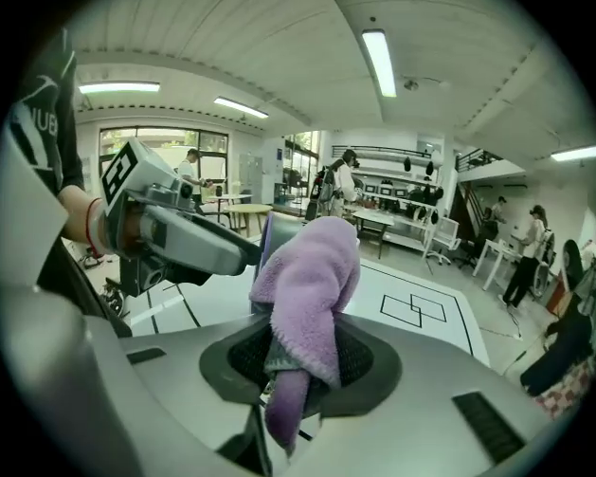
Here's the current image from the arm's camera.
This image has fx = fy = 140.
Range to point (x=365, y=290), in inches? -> Somewhere near 13.1in.
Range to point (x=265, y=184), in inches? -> Somewhere near 192.5in.
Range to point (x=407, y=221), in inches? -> Somewhere near 89.4in.
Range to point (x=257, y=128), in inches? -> Somewhere near 162.9in.
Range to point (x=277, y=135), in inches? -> Somewhere near 165.3in.
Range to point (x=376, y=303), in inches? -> Somewhere near 11.3in.
